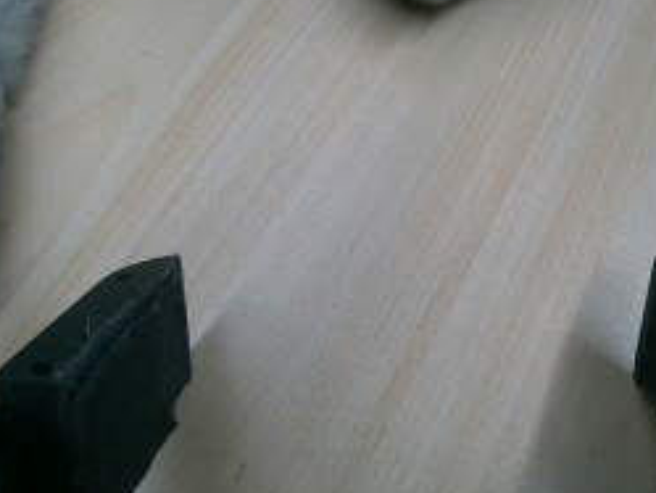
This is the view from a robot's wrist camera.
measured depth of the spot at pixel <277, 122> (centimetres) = 13
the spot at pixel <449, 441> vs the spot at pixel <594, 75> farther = spot at pixel <594, 75>
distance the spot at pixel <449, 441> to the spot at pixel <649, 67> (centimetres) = 10
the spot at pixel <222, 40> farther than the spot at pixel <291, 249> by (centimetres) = 3
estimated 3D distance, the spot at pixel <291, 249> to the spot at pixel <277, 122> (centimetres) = 3
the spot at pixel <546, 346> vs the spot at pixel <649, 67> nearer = spot at pixel <546, 346>
